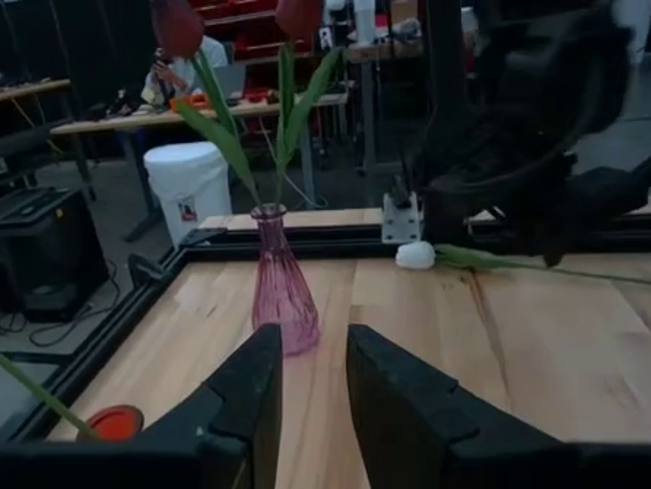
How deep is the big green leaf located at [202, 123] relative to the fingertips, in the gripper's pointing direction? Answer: Approx. 27.7 cm.
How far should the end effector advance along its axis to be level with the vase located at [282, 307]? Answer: 32.2 cm forward.
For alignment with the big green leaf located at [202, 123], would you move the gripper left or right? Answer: That's left.
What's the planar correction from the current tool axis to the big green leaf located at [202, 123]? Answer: Go 6.8 cm left and 3.6 cm up.
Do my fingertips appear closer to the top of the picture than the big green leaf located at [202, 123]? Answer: No.
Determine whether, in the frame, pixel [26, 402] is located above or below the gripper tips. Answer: In the frame, pixel [26, 402] is below the gripper tips.
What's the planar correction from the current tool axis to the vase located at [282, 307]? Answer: Move 0.7 cm left and 13.8 cm down.
